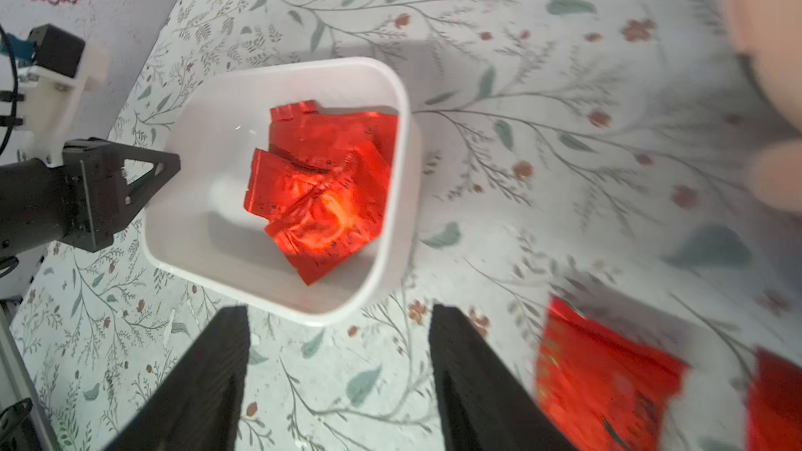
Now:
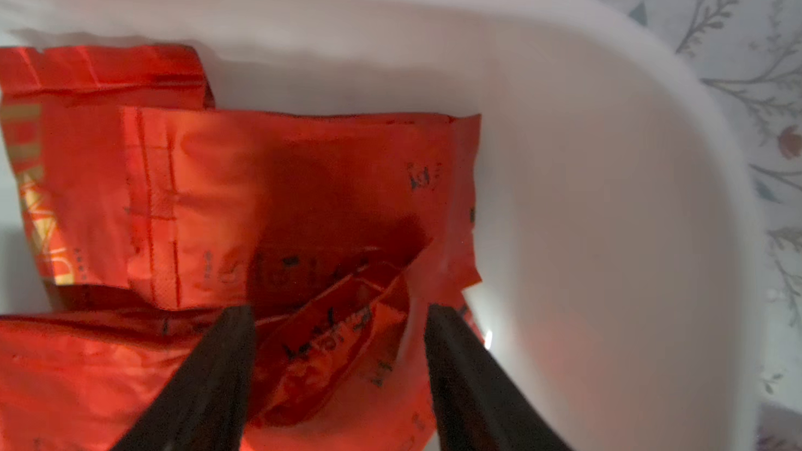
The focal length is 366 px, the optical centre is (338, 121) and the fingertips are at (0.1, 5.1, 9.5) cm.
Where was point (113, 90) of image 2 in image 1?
[291, 112]
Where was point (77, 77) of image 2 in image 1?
[287, 114]
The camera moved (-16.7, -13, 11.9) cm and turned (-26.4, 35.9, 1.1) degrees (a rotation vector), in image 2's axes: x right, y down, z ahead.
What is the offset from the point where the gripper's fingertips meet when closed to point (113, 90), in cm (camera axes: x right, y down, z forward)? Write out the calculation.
In image 1: (291, 112)
Lens distortion: small
With the camera's turn undone = (291, 112) rotated by (26.4, -35.9, -1.1) degrees = (-52, -118)
Parallax in y = -118 − 90 = -208 px
Pixels from centre = -118 − 121 = -239 px
Depth = (focal length × move down − pixels from centre × move ahead) / parallax = (366 × (-13) − (-239) × 11.9) / (-208) = (-4758 − (-2844.1)) / (-208) = -1913.9 / (-208) = 9.2 cm
Right of the camera = (x − centre x) × depth / focal length = (113 − 338) × 9.2 / 366 = -5.7 cm
Down from the camera = (y − centre y) × depth / focal length = (90 − 121) × 9.2 / 366 = -0.8 cm
From the fingertips = (right, down, depth) − fingertips = (-5.7, -0.8, 9.2) − (0.1, 5.1, 9.5) = (-5.8, -5.9, -0.3) cm
If I closed now, would that point be between the fingertips? no
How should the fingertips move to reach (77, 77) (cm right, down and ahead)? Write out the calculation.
In image 1: (287, 114)
Lens distortion: small
With the camera's turn undone = (287, 114) rotated by (26.4, -35.9, -1.1) degrees = (-60, -116)
Parallax in y = -116 − 77 = -193 px
Pixels from centre = -116 − 121 = -237 px
Depth = (focal length × move down − pixels from centre × move ahead) / parallax = (366 × (-13) − (-237) × 11.9) / (-193) = (-4758 − (-2820.3)) / (-193) = -1937.7 / (-193) = 10.0 cm
Right of the camera = (x − centre x) × depth / focal length = (77 − 338) × 10.0 / 366 = -7.1 cm
Down from the camera = (y − centre y) × depth / focal length = (77 − 121) × 10.0 / 366 = -1.2 cm
From the fingertips = (right, down, depth) − fingertips = (-7.1, -1.2, 10.0) − (0.1, 5.1, 9.5) = (-7.2, -6.3, 0.5) cm
If I closed now, would that point be between the fingertips? no
